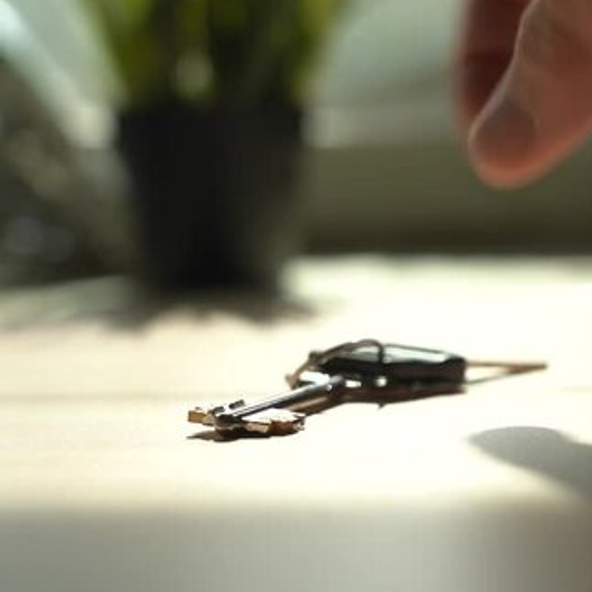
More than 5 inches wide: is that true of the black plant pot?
no
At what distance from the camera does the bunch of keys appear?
30.5 inches
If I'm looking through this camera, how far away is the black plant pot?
46.6 inches
